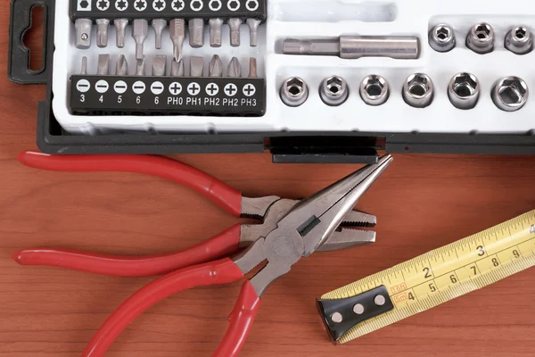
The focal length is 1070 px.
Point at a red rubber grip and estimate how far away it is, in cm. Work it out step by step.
Location: (133, 263)
Endpoints: (19, 263), (238, 247)
Apparent size = sqrt((238 - 19)^2 + (263 - 247)^2) = 220 px
Real size ≈ 9.7 cm
Depth = focal length * real size / apparent size = 1070 * 9.7 / 220 = 47.2 cm
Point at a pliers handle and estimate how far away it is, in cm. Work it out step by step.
Location: (142, 167)
Endpoints: (19, 154), (240, 192)
Apparent size = sqrt((240 - 19)^2 + (192 - 154)^2) = 224 px
Real size ≈ 10.1 cm
Depth = focal length * real size / apparent size = 1070 * 10.1 / 224 = 48.2 cm
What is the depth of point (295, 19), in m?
0.494
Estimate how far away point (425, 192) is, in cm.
49.5
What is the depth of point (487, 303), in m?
0.481
